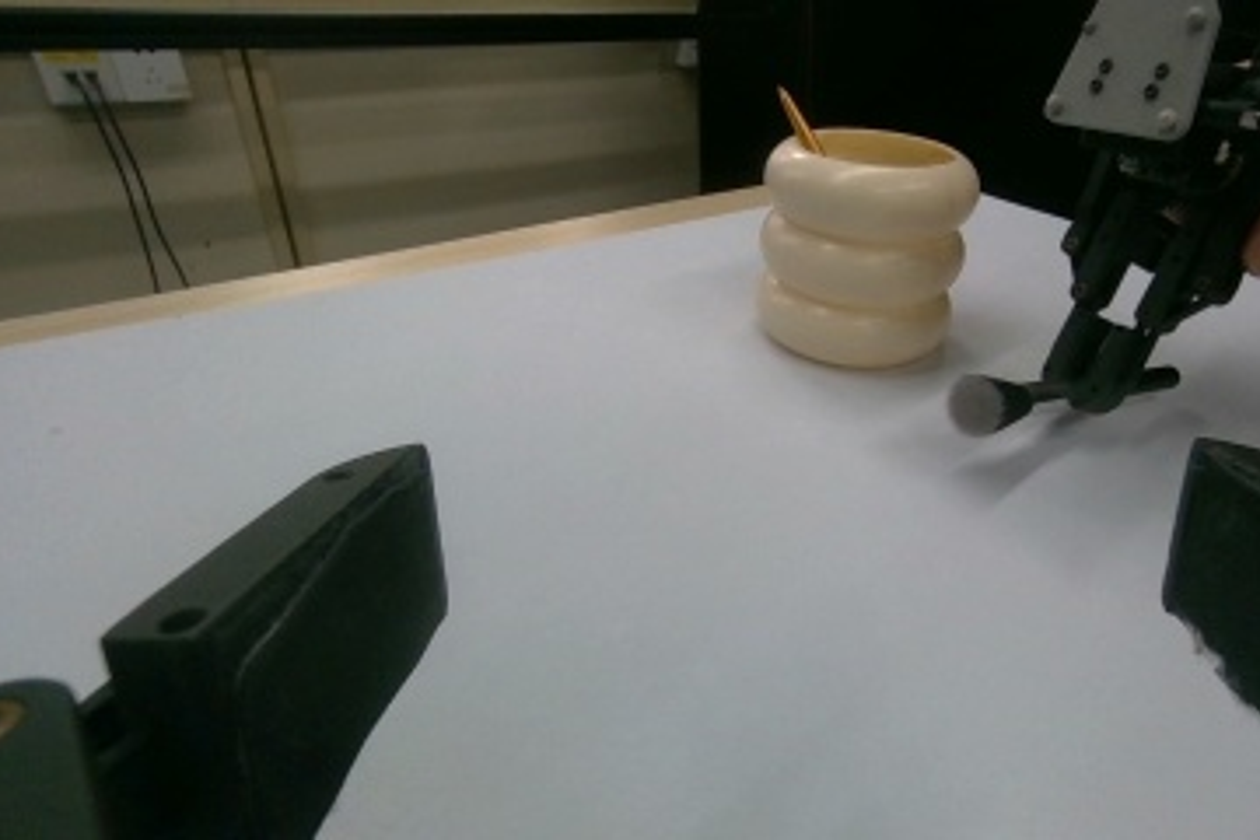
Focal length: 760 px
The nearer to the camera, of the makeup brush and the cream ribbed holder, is the makeup brush.
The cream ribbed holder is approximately 4 inches in width.
